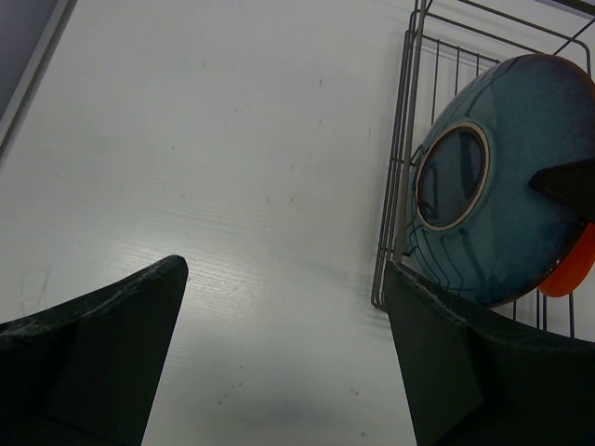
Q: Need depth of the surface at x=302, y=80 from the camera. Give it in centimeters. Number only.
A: 44.4
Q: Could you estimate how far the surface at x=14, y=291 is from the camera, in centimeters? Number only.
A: 33.2
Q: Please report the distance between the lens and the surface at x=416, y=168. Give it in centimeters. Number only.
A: 37.2
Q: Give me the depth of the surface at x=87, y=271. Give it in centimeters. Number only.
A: 34.8
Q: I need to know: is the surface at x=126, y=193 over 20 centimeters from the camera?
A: Yes.
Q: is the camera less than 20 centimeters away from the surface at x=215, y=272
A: No.
